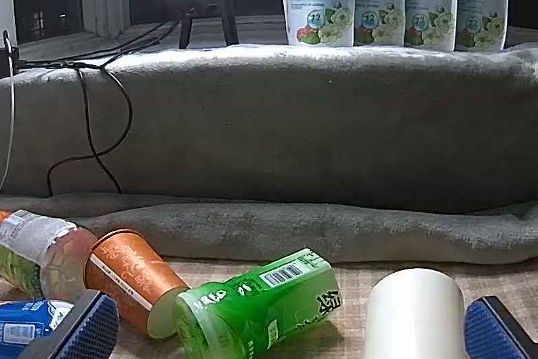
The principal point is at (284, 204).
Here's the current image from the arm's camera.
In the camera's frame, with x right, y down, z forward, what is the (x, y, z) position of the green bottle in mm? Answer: (-35, 94, 265)
